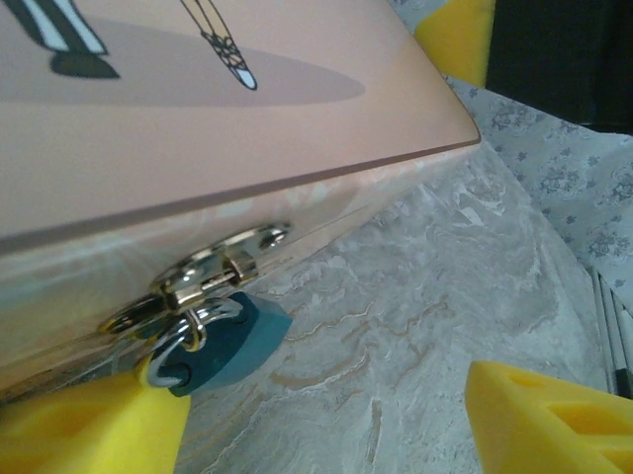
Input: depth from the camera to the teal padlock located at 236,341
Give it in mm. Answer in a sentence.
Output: The camera is separated from the teal padlock located at 236,341 by 82 mm.
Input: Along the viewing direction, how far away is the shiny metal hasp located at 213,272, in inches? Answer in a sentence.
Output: From the lens, the shiny metal hasp located at 213,272 is about 2.4 in away.
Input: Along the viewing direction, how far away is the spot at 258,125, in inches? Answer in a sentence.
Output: From the lens, the spot at 258,125 is about 2.4 in away.
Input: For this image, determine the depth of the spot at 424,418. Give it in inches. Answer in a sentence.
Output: Seen from the camera, the spot at 424,418 lies at a depth of 6.9 in.
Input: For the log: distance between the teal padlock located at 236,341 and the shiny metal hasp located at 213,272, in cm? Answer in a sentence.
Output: The distance from the teal padlock located at 236,341 to the shiny metal hasp located at 213,272 is 2.7 cm.
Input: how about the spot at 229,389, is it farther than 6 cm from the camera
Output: Yes
